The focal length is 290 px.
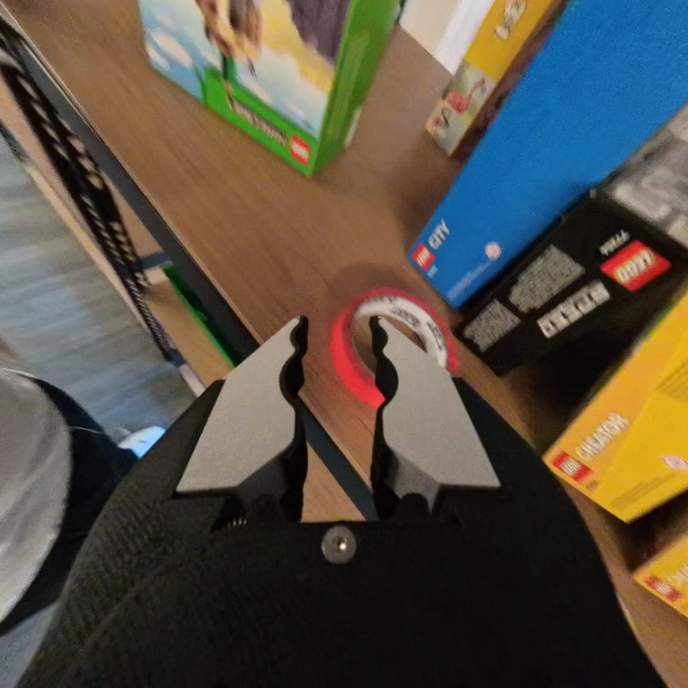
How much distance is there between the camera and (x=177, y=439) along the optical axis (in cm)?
7.4

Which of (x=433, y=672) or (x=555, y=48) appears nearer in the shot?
(x=433, y=672)

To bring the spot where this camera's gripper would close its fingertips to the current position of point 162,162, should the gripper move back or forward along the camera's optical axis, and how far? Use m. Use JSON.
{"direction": "forward", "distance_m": 0.091}

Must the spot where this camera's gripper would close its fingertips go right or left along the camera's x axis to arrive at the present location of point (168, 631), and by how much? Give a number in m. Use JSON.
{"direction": "left", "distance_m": 0.023}

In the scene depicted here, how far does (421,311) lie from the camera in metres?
0.23

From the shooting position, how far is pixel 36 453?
0.928ft

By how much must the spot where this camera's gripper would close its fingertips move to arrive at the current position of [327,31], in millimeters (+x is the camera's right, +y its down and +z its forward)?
(-10, -206, 50)

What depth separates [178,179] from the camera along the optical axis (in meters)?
0.24

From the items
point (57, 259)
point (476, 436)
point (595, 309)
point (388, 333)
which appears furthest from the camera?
point (57, 259)

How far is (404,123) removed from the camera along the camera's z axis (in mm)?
407

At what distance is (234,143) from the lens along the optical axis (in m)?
0.28

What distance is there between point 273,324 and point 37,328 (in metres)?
1.54

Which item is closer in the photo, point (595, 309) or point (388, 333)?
point (388, 333)

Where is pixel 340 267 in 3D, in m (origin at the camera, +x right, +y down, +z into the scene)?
(-0.003, -0.068, 0.258)

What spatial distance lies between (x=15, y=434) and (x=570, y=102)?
1.628 ft

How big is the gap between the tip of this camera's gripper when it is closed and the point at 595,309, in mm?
157

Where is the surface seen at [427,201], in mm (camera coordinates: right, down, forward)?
(100, -170, 345)

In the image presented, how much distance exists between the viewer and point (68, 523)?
0.36 meters

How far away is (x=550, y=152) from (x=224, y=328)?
0.849 feet

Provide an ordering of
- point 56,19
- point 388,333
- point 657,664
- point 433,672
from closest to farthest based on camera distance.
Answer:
point 433,672 → point 388,333 → point 657,664 → point 56,19

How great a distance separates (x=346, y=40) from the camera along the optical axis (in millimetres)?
203

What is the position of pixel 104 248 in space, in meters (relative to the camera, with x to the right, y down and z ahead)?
(-0.548, -0.219, 0.660)

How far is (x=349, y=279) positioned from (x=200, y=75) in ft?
0.78

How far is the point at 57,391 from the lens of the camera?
435mm

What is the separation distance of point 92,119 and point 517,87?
32.1 cm

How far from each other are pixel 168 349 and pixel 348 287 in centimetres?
119.8

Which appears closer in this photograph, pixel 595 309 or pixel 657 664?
pixel 595 309
